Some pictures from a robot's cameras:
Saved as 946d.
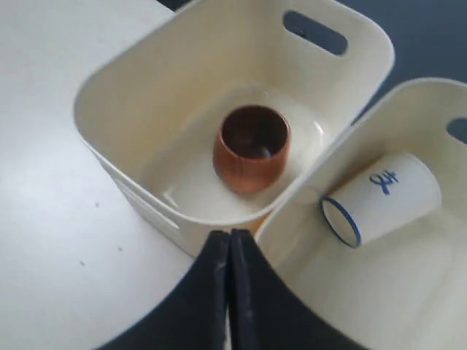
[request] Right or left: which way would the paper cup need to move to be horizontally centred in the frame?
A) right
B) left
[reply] B)
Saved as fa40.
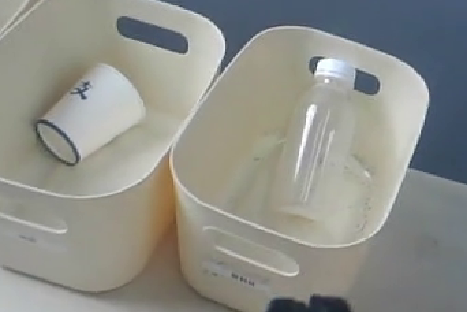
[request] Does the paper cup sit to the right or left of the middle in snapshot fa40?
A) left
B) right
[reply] A)
